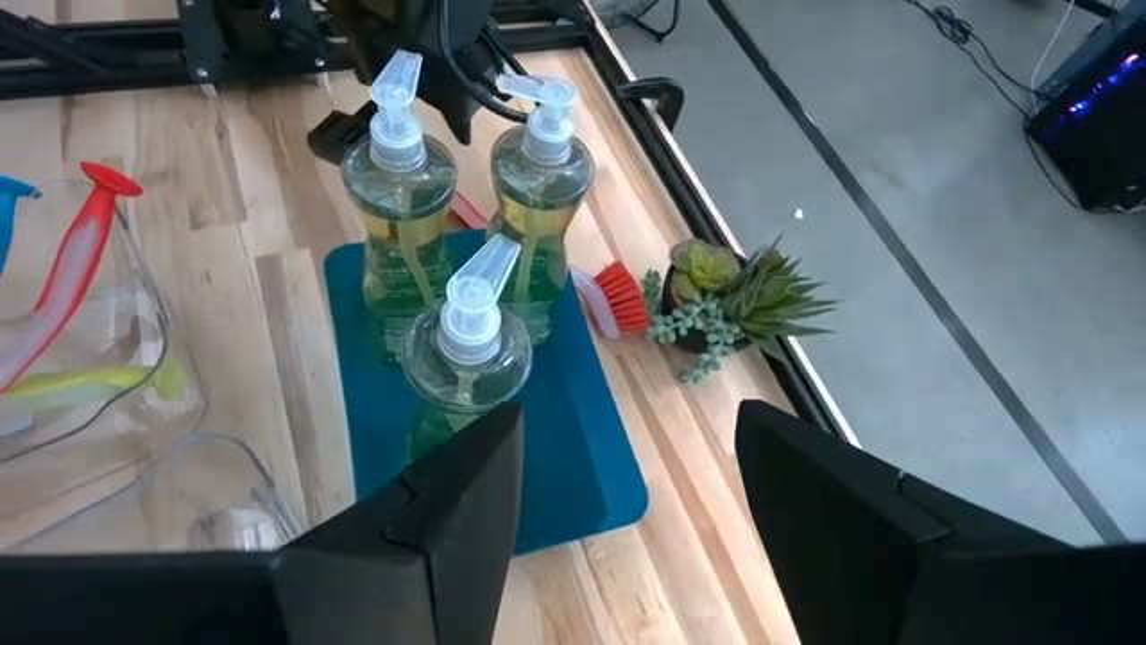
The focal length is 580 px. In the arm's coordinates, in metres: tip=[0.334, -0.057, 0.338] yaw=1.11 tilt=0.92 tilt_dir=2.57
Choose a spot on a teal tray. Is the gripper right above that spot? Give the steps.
Teal tray: pixel (586, 493)
Going straight down, the gripper lands at: (522, 608)
Gap right in the picture ≈ 0.044 m
Gap up in the picture ≈ 0.082 m
Picture right, in the arm's axes = (cos(yaw), sin(yaw)) = (cos(1.11), sin(1.11)) = (0.445, 0.896)
Picture up, in the arm's axes = (-sin(yaw), cos(yaw)) = (-0.896, 0.445)
Move = gap right · picture right + gap up · picture up = 0.044 · (0.445, 0.896) + 0.082 · (-0.896, 0.445) = (-0.054, 0.076) m
Goal = tip + move = (0.334, -0.057) + (-0.054, 0.076) = (0.280, 0.019) m
Length of the move = √((-0.054)² + 0.076²) = 0.093 m
Lined up (within 0.02 m)? 0.093 ≥ 0.02, so no
